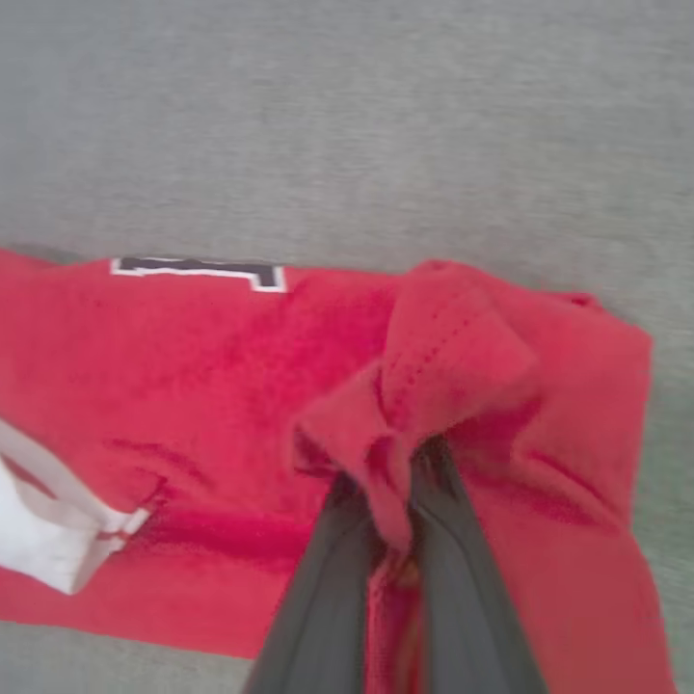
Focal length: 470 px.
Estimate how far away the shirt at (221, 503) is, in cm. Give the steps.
Physical size: about 14.0 cm
Opposite edges: (215, 654), (231, 263)
Apparent size = sqrt((231 - 215)^2 + (654 - 263)^2) = 391 px
Depth = focal length * physical size / apparent size = 470 * 14.0 / 391 = 16.8 cm
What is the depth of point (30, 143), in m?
0.226
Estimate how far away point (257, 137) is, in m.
0.193
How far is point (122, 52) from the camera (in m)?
0.223
